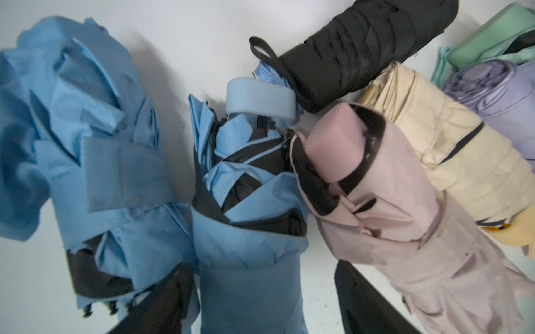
The straight-line distance between the gripper tips and the blue umbrella at (249, 210) is 3.1 cm.
